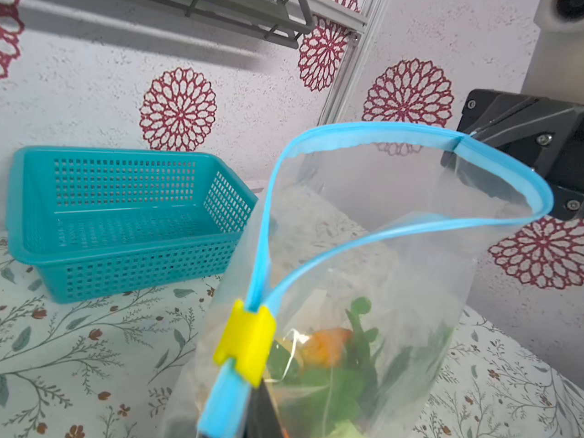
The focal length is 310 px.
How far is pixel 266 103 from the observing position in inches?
28.96

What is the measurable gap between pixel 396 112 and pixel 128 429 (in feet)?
2.64

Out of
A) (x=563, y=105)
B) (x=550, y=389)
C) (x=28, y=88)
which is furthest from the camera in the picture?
(x=550, y=389)

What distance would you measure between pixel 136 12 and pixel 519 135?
1.664 feet

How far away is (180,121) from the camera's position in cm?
59.0

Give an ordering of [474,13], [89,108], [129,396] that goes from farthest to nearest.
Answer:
[474,13] > [89,108] > [129,396]

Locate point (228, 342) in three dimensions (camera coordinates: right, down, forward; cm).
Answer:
(-1.8, 3.1, 8.1)

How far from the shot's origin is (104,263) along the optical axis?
33.6 centimetres

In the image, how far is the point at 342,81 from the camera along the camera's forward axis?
0.87 meters

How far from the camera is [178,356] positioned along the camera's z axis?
1.203 feet

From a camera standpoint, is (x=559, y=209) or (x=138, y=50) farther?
(x=138, y=50)

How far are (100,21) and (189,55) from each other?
158 millimetres

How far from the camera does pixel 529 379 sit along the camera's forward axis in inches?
23.36

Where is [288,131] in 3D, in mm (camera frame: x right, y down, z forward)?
(-17, -224, 843)

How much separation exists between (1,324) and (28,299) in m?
0.04

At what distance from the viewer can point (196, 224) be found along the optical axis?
58.9cm

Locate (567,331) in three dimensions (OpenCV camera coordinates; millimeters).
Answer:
(509, 197, 675)

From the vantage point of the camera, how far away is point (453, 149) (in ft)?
0.69

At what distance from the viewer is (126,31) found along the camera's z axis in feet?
1.45

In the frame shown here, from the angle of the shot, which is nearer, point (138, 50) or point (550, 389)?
point (138, 50)

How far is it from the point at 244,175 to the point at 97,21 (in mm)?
459

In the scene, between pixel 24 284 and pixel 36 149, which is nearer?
pixel 24 284

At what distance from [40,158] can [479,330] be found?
0.83 m
